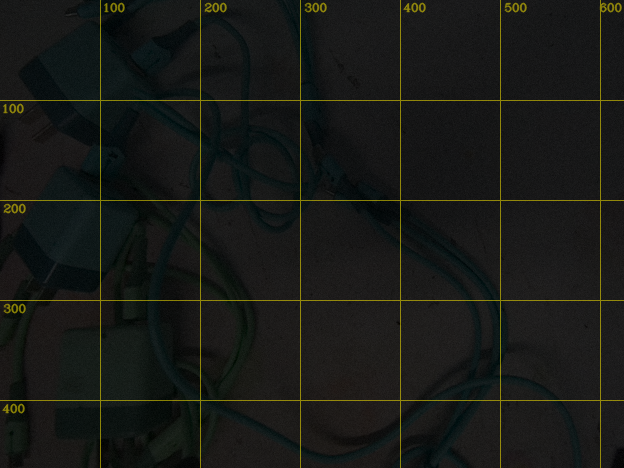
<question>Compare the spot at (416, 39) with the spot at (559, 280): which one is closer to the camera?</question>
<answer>spot at (559, 280)</answer>
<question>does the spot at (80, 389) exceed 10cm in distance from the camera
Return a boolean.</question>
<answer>true</answer>
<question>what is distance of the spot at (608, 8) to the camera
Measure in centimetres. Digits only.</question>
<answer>20.2</answer>
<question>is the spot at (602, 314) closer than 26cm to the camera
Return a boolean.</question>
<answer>true</answer>
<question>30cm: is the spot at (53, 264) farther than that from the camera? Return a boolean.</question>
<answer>false</answer>
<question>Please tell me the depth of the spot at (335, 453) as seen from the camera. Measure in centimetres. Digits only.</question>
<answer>20.6</answer>
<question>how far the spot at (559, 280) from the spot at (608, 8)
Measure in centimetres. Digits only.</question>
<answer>15.0</answer>
